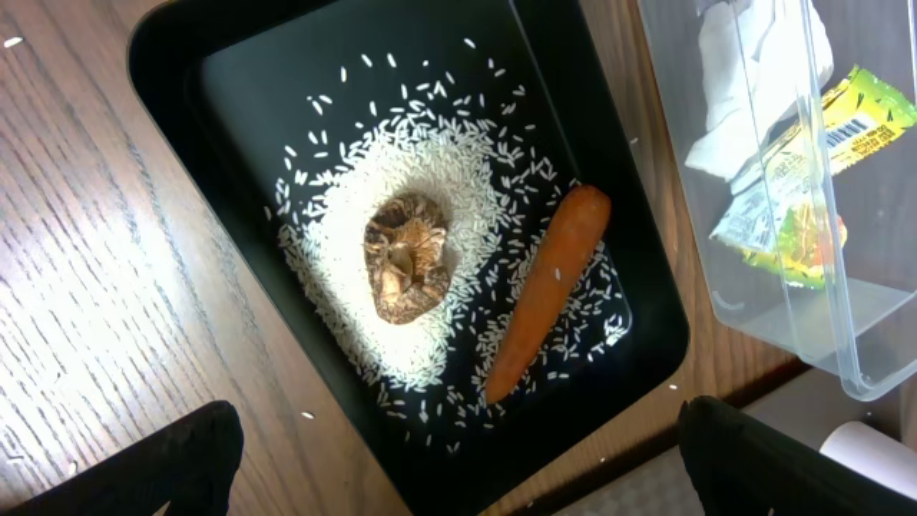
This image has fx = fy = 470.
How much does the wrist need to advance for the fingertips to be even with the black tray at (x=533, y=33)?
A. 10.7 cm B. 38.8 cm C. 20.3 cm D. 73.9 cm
C
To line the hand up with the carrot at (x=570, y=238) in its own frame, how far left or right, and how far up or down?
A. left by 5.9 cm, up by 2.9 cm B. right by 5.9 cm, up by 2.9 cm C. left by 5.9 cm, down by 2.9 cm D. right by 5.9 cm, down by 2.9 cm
D
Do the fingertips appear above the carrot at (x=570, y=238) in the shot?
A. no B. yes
A
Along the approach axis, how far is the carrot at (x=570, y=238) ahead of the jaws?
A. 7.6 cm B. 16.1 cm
B
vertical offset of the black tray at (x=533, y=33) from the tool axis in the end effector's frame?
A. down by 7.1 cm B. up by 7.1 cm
B
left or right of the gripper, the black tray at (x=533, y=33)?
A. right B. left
A
